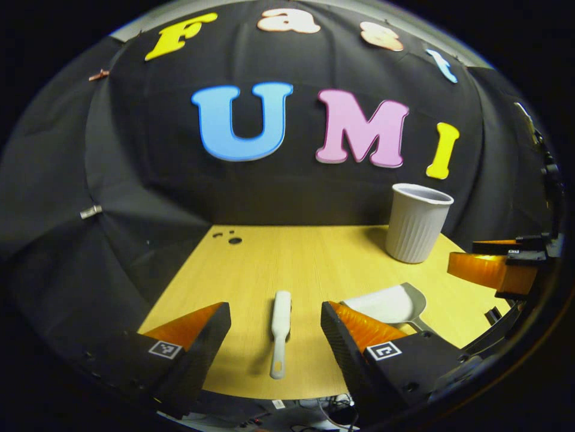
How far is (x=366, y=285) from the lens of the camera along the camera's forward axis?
18.68 inches

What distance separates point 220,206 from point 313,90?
57.9 cm

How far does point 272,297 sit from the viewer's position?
44.2cm

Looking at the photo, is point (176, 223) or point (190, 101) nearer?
point (190, 101)

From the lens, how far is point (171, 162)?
57.7 cm

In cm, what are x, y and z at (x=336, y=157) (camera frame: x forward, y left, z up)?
(61.3, -16.8, 22.6)

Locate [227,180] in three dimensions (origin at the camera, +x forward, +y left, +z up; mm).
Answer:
(642, 209, 144)

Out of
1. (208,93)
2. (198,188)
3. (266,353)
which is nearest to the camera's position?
(266,353)

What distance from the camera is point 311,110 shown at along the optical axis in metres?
0.523

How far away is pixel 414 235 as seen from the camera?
479 millimetres

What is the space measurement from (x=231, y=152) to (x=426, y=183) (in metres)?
0.803

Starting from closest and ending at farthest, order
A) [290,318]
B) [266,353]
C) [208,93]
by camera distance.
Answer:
[266,353] → [290,318] → [208,93]

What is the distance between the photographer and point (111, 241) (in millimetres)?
524

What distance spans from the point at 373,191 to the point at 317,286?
46.8cm

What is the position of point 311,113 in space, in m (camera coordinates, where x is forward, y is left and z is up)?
(0.527, -0.080, 0.371)

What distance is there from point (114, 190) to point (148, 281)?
46.4 cm

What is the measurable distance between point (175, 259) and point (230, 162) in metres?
0.535

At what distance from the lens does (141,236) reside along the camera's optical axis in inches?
24.12

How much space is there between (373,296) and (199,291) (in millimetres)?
458

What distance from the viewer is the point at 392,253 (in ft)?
1.867

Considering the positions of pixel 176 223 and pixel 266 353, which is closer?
pixel 266 353

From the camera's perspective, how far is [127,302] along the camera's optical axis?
0.539m

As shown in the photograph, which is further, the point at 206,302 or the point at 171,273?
the point at 171,273
